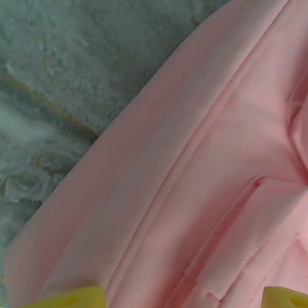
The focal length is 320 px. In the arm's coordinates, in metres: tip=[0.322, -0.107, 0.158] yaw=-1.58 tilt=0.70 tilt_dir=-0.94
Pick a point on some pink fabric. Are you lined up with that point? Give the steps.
Pink fabric: at (241, 191)
Where the gripper would land if lowered vertically: (149, 282)
Error right in the picture ≈ 0.043 m
Error up in the picture ≈ 0.029 m
Picture right, in the arm's axes = (cos(yaw), sin(yaw)) = (cos(-1.58), sin(-1.58)) = (-0.009, -1.000)
Picture up, in the arm's axes = (-sin(yaw), cos(yaw)) = (1.000, -0.009)
Move = error right × picture right + error up × picture up = 0.043 × (-0.009, -1.000) + 0.029 × (1.000, -0.009) = (0.029, -0.043) m
Target = tip + move = (0.322, -0.107) + (0.029, -0.043) = (0.351, -0.150) m
Distance to move = √(0.029² + (-0.043)²) = 0.052 m
Lined up (within 0.02 m)? 0.052 ≥ 0.02, so no
